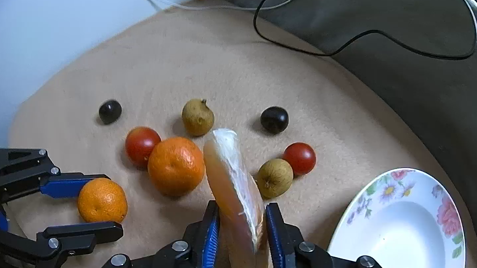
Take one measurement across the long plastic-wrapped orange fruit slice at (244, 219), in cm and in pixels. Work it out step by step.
True size ≈ 2.3 cm
Edges: (221, 226), (264, 214)
Apparent size = √((264 - 221)² + (226 - 214)²) = 45 px
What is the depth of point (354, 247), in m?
0.11
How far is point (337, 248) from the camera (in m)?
0.10
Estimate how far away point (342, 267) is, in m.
0.07
